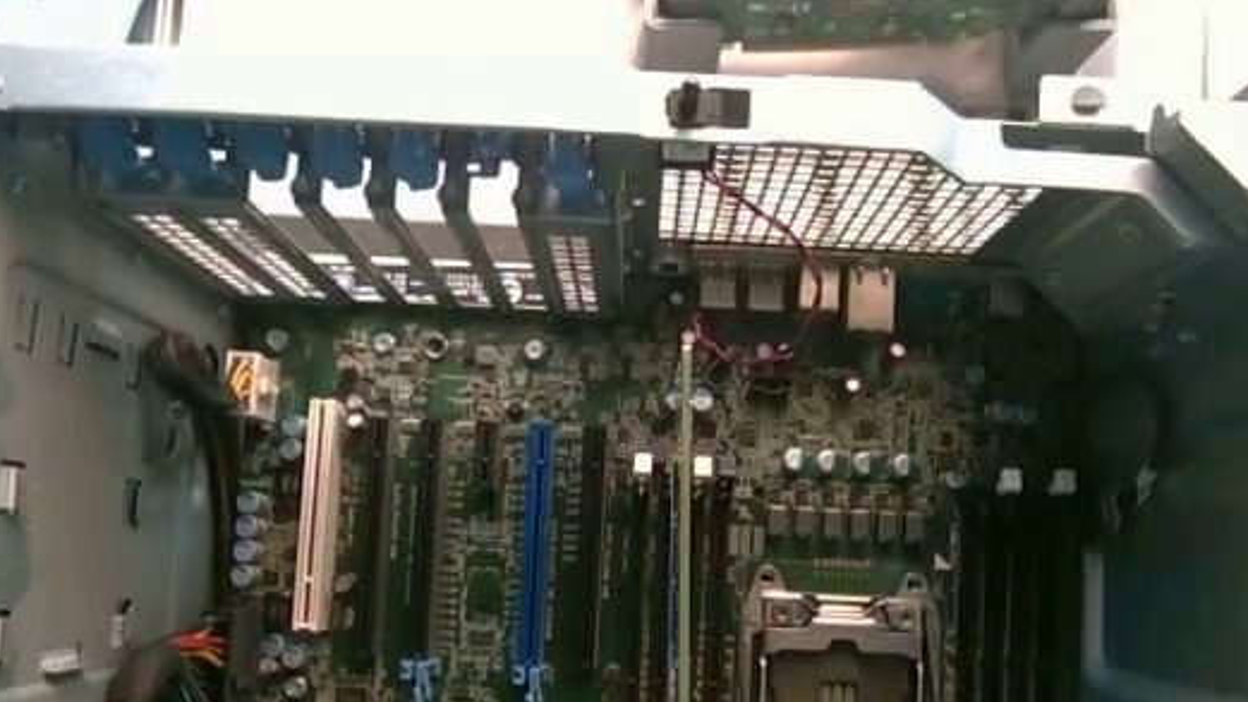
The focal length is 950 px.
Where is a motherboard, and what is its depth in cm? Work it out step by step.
Position in the image: (801, 686)
Opposite edges: (258, 662), (1076, 619)
Span in the image = √((1076 − 258)² + (662 − 619)²) = 819 px
Physical span ≈ 30.6 cm
Depth = focal length × physical span ÷ span in the image = 950 × 30.6 ÷ 819 = 35.5 cm
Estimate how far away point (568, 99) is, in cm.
21.7
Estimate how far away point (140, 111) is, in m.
0.22
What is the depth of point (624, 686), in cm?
35.4
